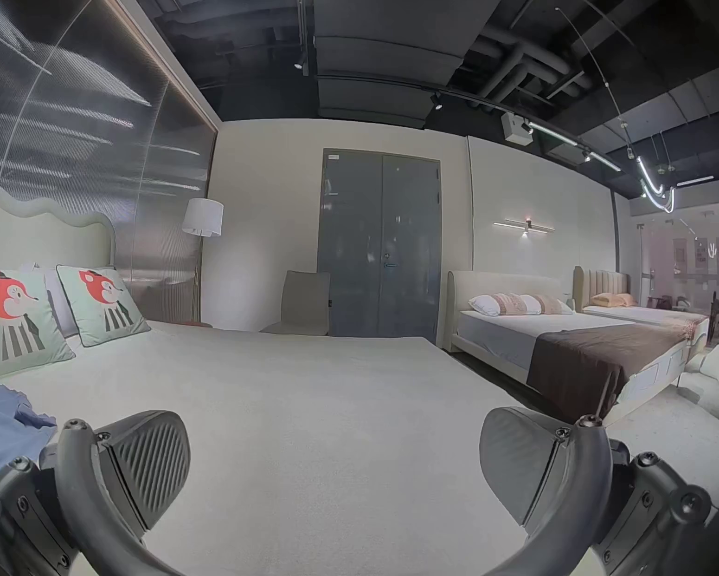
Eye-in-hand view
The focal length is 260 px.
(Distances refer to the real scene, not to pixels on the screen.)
| measured distance the point at (x=504, y=357) to the point at (x=504, y=133) | 324 cm |
| the point at (x=504, y=357) z-depth | 189 cm |
| the point at (x=194, y=148) depth | 221 cm |
| the point at (x=484, y=276) z-depth | 293 cm |
| estimated 3D distance, the point at (x=484, y=276) to the point at (x=194, y=148) | 360 cm |
| depth to the point at (x=269, y=512) | 25 cm |
